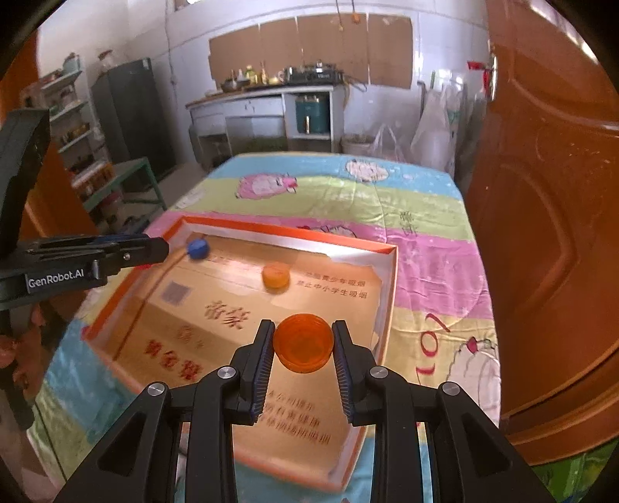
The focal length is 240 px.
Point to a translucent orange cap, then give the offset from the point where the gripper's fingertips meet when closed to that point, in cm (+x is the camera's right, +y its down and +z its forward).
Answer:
[303, 342], offset (-0.2, 0.0, -2.0)

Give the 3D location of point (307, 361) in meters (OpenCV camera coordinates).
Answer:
(0.001, 0.045, 0.106)

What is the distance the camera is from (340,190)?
1.267ft

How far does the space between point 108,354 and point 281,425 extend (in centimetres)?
21.7

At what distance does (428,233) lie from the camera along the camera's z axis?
0.986 feet

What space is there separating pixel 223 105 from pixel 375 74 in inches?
46.79

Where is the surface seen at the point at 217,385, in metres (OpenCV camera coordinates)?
(-0.028, 0.039, 0.066)

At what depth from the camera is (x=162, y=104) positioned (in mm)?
1858

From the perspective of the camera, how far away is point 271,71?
1532mm

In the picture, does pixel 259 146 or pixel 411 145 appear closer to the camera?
pixel 411 145

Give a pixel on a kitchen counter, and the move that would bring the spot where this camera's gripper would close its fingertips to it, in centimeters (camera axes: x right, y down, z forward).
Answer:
(264, 101), offset (-28.0, -114.1, 119.2)

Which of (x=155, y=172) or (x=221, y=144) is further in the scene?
(x=155, y=172)

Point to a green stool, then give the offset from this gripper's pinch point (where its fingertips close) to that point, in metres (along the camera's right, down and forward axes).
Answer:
[127, 173], offset (-1.109, -0.604, 0.977)

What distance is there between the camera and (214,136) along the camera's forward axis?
67.26 inches

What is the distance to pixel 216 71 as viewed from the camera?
5.284 feet

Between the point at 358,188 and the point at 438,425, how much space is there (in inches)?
15.27

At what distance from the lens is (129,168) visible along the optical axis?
3.665 feet

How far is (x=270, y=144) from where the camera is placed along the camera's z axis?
1778 mm

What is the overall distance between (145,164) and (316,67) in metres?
1.279

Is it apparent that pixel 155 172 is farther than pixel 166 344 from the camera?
Yes
